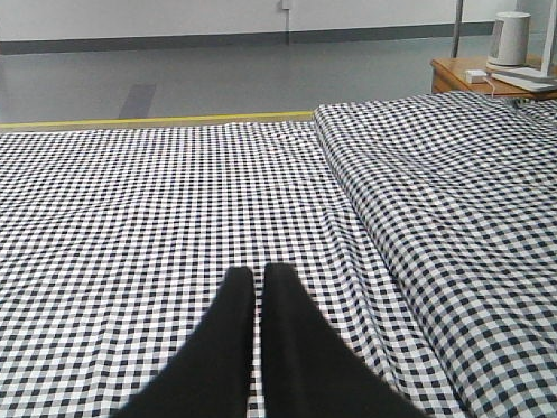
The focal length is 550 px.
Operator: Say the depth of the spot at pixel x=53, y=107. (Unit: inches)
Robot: 127.7 inches.
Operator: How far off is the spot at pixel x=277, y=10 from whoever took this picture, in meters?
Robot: 4.361 meters.
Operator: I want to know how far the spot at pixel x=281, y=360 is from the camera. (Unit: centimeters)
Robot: 8.4 centimeters.
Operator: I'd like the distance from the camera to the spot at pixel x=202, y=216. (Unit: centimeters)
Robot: 105.8 centimeters.
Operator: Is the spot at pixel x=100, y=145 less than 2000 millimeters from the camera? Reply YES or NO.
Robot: YES.
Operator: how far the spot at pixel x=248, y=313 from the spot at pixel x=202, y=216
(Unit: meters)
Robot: 0.972 meters.
